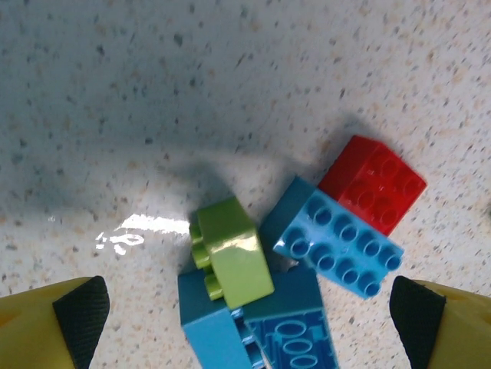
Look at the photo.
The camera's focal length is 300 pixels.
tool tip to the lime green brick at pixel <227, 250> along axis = 1.7 cm.
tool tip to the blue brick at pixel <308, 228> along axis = 3.8 cm.
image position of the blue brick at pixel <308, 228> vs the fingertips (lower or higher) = Higher.
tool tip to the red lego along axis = 4.8 cm.
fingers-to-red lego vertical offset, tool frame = 1.6 cm up.
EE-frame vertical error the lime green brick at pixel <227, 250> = 0.3 cm up.
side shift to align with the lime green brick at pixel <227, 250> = 0.8 cm to the left.
